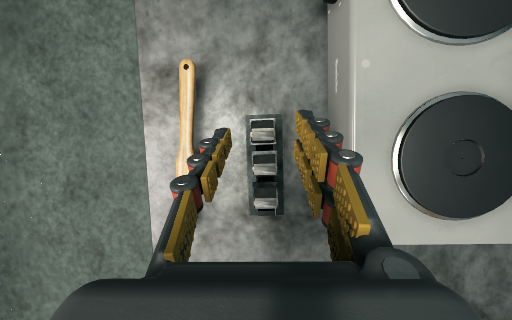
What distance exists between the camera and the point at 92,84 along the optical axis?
1.239 meters

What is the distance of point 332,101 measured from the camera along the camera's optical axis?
0.309m

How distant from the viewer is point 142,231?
130.0 centimetres

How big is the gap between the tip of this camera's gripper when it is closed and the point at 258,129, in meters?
0.037

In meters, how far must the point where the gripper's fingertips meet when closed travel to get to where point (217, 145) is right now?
0.037

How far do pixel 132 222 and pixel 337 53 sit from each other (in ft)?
4.719

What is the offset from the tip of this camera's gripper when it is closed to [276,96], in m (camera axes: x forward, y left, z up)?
(0.170, -0.028, 0.091)

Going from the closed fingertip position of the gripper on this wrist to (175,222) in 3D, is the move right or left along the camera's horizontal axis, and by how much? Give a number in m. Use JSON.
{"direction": "left", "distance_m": 0.039}

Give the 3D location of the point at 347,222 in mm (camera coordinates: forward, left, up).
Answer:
(76, -33, -23)

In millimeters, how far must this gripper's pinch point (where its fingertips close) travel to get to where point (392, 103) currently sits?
197

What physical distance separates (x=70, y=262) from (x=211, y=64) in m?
1.699

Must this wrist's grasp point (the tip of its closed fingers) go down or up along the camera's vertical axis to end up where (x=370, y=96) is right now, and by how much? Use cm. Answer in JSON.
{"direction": "up", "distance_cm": 6.7}

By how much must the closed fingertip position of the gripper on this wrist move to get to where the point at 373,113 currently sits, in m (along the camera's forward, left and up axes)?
(0.094, -0.141, 0.047)

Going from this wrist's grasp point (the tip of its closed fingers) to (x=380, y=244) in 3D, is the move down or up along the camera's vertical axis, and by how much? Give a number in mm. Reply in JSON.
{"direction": "down", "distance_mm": 37}

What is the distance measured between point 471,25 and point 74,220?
183.0 cm

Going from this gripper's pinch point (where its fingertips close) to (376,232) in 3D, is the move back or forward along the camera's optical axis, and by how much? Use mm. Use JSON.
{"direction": "back", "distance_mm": 103}

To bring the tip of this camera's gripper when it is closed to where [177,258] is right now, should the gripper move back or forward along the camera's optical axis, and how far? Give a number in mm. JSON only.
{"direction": "back", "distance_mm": 91}

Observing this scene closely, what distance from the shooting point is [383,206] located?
27.1 cm

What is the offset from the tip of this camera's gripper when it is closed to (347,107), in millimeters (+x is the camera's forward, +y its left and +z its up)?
(103, -113, 56)

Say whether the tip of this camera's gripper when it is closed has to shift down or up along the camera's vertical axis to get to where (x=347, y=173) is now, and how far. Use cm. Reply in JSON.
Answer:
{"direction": "down", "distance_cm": 1.7}
